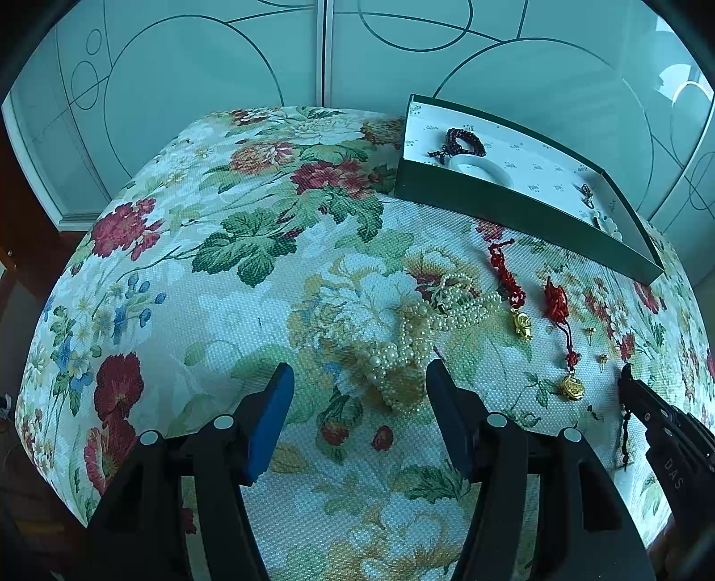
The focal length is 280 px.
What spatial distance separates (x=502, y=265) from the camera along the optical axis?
0.556ft

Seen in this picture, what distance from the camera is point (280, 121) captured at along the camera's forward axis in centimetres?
28.7

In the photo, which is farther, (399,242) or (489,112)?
(489,112)

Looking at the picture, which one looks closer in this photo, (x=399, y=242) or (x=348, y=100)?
(x=399, y=242)

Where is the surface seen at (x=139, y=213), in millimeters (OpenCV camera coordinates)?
(-210, -81, 188)

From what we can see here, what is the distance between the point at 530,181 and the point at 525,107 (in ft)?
0.533

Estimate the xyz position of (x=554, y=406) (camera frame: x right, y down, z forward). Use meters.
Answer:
(0.117, 0.064, 0.125)

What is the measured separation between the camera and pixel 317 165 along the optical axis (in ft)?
0.742

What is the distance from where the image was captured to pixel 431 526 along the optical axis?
3.64 inches

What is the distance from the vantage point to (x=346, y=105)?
34.4 centimetres

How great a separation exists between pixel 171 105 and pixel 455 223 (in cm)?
55.0

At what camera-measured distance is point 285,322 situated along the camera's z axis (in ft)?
0.472

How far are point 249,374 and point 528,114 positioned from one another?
1.553 ft

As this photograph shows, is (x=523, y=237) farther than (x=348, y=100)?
No

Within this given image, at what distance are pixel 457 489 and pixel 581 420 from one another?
0.096 metres

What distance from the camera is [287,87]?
1.059 feet

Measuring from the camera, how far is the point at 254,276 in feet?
0.519
